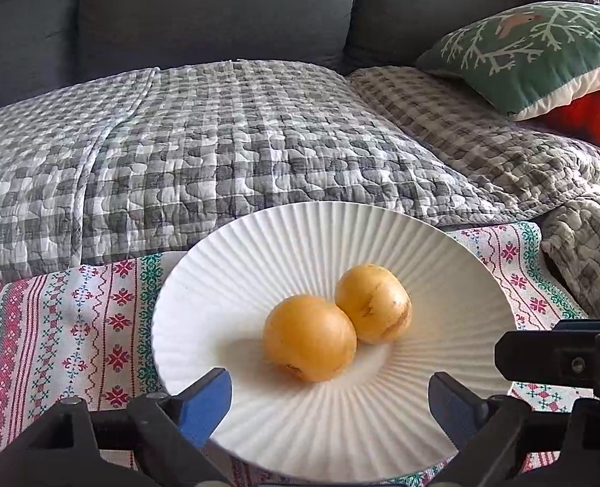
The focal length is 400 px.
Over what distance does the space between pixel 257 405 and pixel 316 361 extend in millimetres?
38

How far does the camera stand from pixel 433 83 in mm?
622

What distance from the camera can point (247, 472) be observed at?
173mm

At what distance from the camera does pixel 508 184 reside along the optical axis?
0.347 metres

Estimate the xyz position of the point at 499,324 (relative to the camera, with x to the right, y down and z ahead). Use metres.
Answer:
(0.117, 0.046, 0.208)

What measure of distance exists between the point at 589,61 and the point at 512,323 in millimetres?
379

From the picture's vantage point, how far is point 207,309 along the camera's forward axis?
0.231m

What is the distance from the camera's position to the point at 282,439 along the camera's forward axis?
0.164 meters

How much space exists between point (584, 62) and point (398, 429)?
46.3cm

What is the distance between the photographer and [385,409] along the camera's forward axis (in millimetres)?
189

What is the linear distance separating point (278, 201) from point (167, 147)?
0.408 feet

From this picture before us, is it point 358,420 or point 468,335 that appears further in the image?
point 468,335

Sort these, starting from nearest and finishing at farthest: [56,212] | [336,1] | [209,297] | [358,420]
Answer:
[358,420], [209,297], [56,212], [336,1]

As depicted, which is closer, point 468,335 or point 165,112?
point 468,335

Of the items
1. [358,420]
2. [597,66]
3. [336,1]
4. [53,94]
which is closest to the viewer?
[358,420]

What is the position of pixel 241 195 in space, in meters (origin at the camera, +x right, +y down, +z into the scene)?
(-0.047, -0.039, 0.315)

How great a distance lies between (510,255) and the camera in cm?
29.6

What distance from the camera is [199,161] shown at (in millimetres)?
329

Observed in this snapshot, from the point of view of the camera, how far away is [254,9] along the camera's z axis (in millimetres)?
643

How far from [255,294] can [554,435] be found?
20.5cm

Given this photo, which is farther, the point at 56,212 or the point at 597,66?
the point at 597,66

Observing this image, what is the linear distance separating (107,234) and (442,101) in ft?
1.571

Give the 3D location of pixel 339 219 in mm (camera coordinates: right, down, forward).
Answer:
(29, -18, 294)
